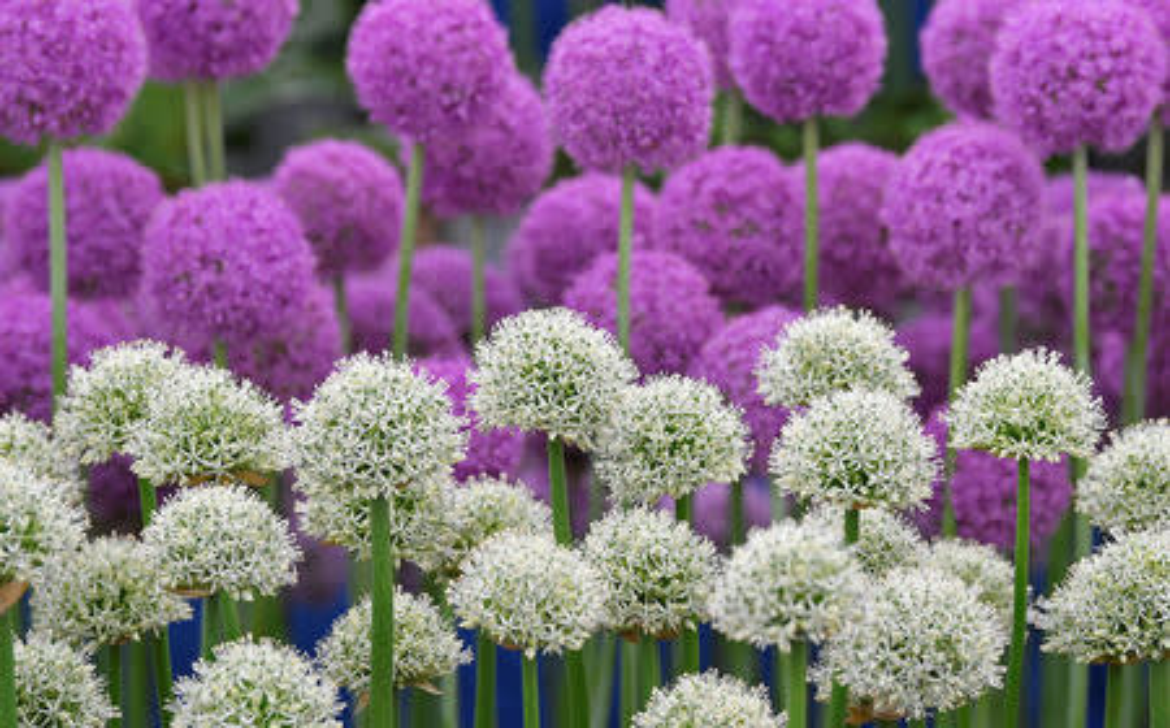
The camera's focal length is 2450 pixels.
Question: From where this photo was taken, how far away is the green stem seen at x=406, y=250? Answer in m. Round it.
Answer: 1.7 m

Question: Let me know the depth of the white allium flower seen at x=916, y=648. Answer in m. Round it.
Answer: 1.3 m

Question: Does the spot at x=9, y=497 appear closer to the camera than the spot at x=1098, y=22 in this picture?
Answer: Yes

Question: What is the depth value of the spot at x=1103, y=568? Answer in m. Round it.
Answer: 1.4 m

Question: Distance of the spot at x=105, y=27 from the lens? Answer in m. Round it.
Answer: 1.7 m

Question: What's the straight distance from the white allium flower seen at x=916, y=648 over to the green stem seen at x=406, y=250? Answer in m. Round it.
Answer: 0.6 m

